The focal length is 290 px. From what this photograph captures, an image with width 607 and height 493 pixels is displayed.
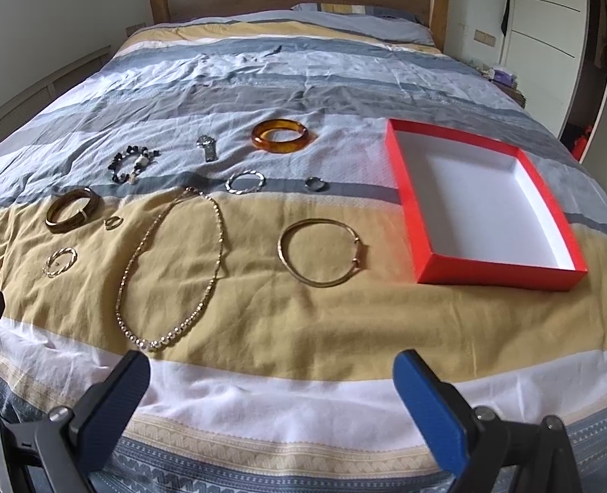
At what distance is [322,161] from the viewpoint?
320mm

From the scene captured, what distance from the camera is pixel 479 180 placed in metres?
0.315

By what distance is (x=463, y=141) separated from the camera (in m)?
0.322

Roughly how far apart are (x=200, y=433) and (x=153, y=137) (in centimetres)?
38.6

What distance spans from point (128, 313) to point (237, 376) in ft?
0.322

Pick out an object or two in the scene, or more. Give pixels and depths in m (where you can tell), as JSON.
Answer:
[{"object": "silver watch band", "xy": [208, 147]}, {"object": "long bead necklace", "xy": [219, 242]}, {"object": "empty red box", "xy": [407, 194], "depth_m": 0.252}, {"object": "twisted gold bracelet", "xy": [60, 262]}, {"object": "amber bangle", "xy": [276, 145]}, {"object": "silver twisted ring", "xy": [236, 184]}]

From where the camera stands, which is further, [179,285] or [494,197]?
[494,197]

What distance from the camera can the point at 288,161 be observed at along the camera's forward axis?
1.051 feet

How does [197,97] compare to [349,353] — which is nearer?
[349,353]

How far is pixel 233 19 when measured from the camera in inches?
45.28

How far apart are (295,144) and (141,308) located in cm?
25.5

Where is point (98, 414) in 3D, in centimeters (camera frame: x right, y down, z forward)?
(-5.6, 4.6, 5.6)

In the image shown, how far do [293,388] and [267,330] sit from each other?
0.139 feet

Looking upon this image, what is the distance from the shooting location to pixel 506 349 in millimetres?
177

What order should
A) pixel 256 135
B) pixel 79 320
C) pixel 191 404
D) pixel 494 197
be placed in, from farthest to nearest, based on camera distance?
pixel 256 135, pixel 494 197, pixel 79 320, pixel 191 404

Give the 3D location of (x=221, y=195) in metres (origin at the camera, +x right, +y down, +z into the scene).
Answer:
(-0.080, -0.051, 0.276)

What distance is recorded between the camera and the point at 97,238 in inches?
9.05

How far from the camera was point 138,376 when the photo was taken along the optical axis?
85 mm
